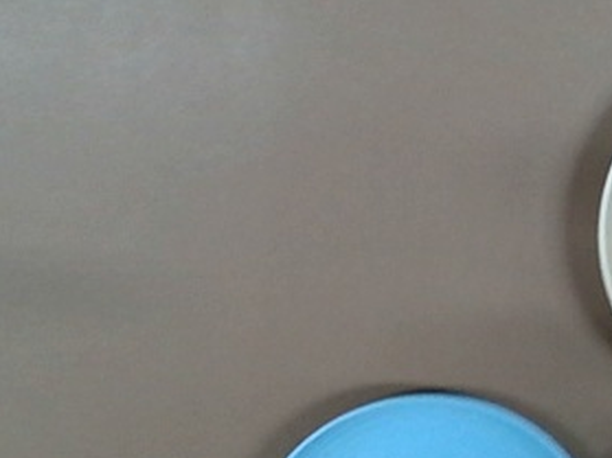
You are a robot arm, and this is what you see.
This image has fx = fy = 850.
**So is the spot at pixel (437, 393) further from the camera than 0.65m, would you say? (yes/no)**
no

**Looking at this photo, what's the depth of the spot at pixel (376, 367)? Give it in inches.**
18.6in

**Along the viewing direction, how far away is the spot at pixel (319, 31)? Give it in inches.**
17.7in

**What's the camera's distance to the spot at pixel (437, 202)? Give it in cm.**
45.6cm

